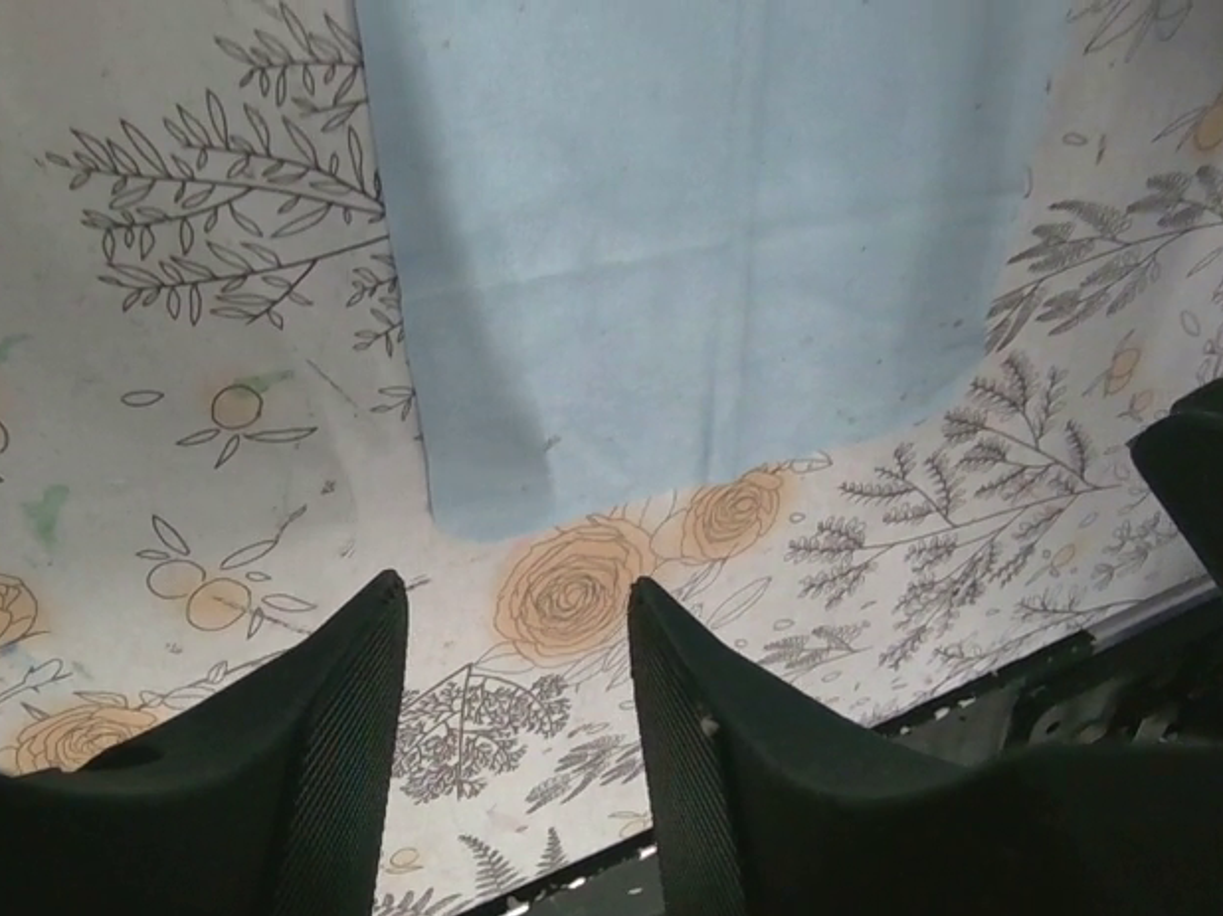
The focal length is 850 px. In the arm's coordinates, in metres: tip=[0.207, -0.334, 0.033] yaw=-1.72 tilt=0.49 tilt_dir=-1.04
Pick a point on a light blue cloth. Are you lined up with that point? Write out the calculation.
Light blue cloth: pixel (705, 179)
Where the gripper would land: (468, 506)
Gap right in the picture: about 0.046 m
Gap up in the picture: about 0.060 m
Picture right, in the arm's axes = (cos(yaw), sin(yaw)) = (cos(-1.72), sin(-1.72)) = (-0.149, -0.989)
Picture up, in the arm's axes = (-sin(yaw), cos(yaw)) = (0.989, -0.149)
Move = gap right * picture right + gap up * picture up = 0.046 * (-0.149, -0.989) + 0.060 * (0.989, -0.149) = (0.052, -0.054) m
New position = tip + move = (0.207, -0.334) + (0.052, -0.054) = (0.259, -0.388) m
Length of the move = sqrt(0.052^2 + (-0.054)^2) = 0.075 m
Lined up (within 0.02 m)? 0.075 >= 0.02, so no
